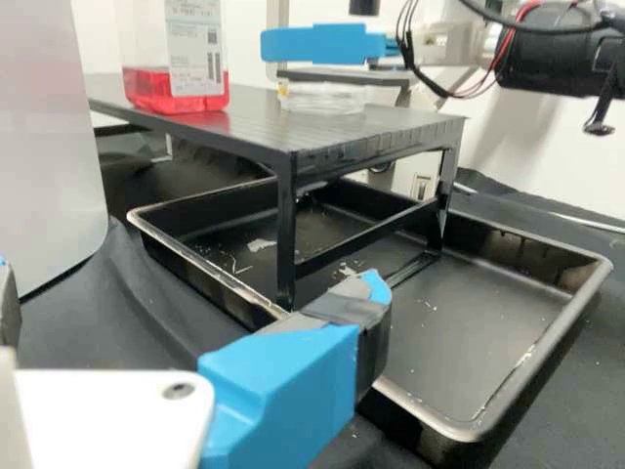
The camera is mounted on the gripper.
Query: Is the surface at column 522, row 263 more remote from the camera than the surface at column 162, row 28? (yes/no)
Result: yes
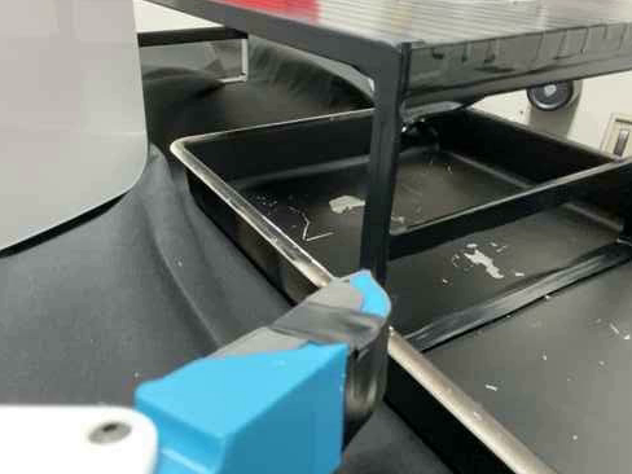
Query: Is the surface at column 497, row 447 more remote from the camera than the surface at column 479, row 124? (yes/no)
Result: no
